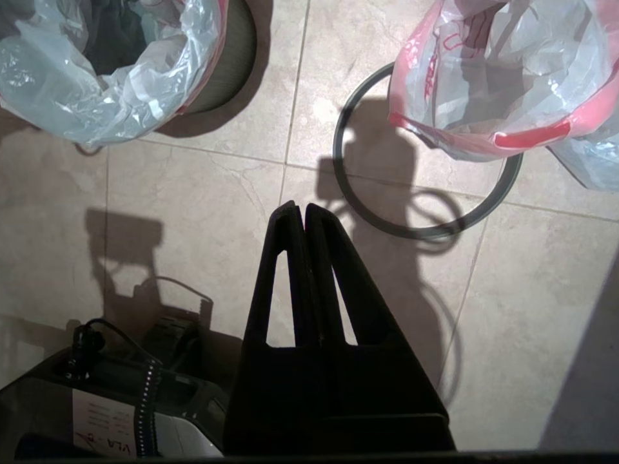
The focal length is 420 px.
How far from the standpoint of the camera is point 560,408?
2.206 ft

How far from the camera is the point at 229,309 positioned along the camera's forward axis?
71.4 cm

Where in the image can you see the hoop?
(427, 232)

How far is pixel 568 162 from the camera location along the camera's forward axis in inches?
22.13

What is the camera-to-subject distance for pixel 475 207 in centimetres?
61.3

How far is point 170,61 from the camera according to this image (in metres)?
0.36

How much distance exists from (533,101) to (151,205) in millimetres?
584

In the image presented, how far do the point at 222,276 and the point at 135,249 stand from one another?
16.7 centimetres

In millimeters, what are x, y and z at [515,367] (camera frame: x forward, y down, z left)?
(667, 209, -316)

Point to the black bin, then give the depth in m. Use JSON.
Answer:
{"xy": [229, 64], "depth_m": 0.527}

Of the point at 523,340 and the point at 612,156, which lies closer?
the point at 612,156

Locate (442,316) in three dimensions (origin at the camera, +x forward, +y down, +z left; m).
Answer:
(0.664, 0.131, -0.203)

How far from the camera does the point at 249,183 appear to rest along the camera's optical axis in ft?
2.14

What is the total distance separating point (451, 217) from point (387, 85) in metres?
0.21

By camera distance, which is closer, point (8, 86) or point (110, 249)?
point (8, 86)

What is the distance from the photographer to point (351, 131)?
2.001 ft

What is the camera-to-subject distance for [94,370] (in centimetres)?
52.2

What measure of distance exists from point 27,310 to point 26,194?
24.1 cm
